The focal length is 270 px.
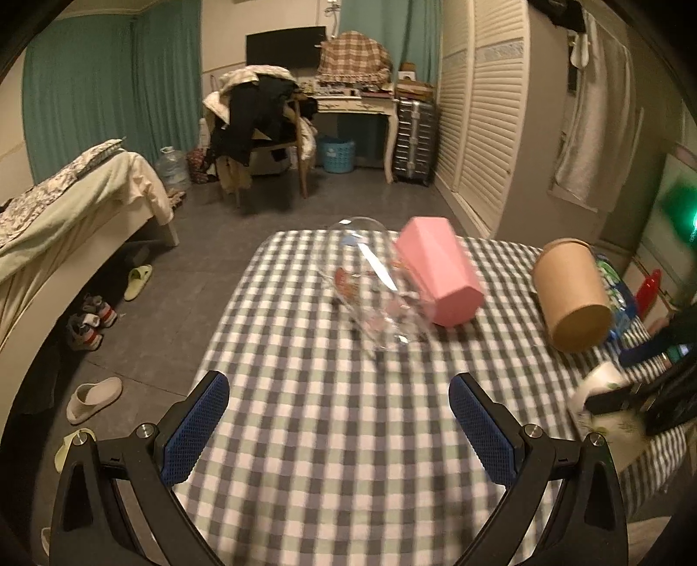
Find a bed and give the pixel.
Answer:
(65, 208)

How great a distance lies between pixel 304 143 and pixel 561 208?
149.9 centimetres

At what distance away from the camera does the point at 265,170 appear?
2.041 meters

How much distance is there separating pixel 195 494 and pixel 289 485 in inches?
2.57

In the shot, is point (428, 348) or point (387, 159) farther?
point (387, 159)

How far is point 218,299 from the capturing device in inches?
40.09

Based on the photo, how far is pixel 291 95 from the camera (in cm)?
113.1

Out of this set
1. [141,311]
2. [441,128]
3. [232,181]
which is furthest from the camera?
[441,128]

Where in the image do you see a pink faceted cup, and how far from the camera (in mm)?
[440, 274], 211 mm

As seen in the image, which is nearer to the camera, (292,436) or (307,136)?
(292,436)

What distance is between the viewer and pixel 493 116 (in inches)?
38.16

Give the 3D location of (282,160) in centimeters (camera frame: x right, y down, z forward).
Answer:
(-47.5, -114.9, 199.1)

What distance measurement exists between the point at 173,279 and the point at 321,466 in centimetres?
126.5

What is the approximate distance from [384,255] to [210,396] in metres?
0.162

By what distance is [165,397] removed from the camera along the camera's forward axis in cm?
68.5

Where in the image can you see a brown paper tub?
[570,296]

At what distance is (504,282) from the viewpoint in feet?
0.907

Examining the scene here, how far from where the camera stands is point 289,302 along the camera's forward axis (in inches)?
9.90

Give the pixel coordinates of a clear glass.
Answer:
(370, 296)

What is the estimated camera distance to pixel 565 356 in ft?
0.632

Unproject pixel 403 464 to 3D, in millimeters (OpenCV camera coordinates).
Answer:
(40, 106, 143)
